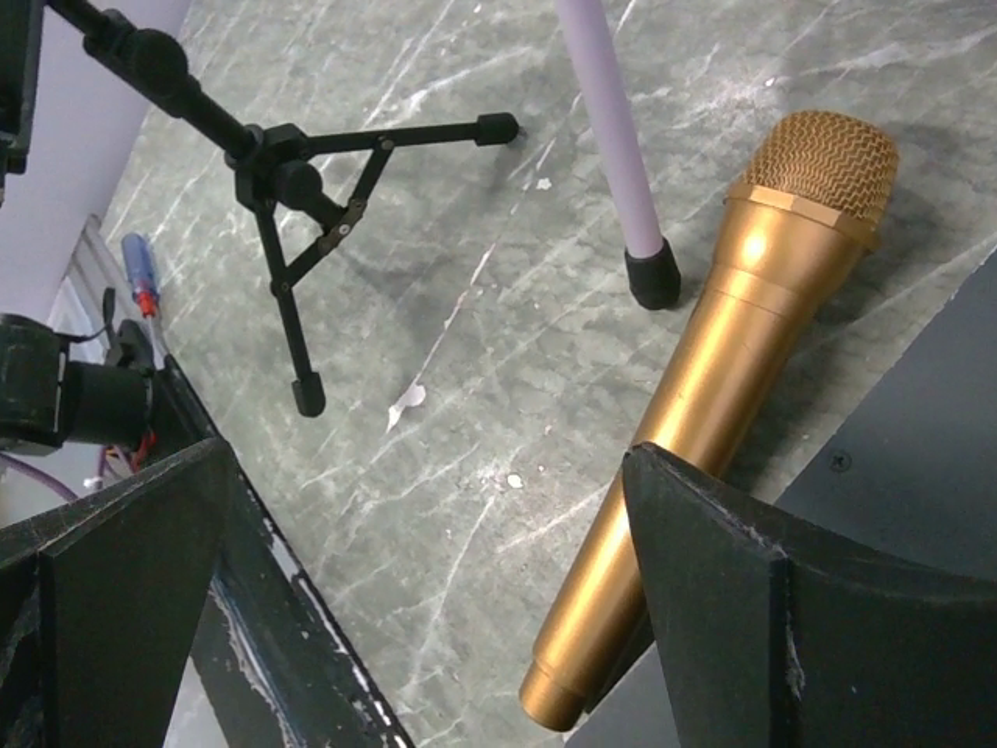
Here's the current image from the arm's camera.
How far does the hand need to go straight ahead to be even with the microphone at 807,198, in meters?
Looks like 0.09 meters.

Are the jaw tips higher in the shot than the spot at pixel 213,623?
Yes.

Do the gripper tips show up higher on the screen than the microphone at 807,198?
No.

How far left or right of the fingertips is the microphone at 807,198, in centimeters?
My estimate is 11 centimeters to the right.

